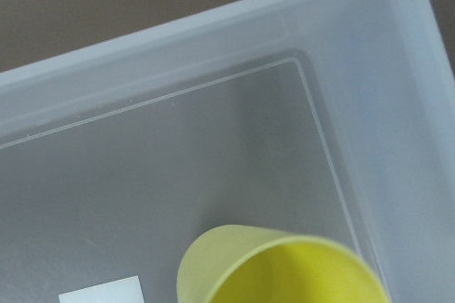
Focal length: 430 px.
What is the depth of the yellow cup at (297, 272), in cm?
20.4
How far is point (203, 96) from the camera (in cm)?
24.4
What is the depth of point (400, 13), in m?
0.151
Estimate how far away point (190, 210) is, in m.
0.241
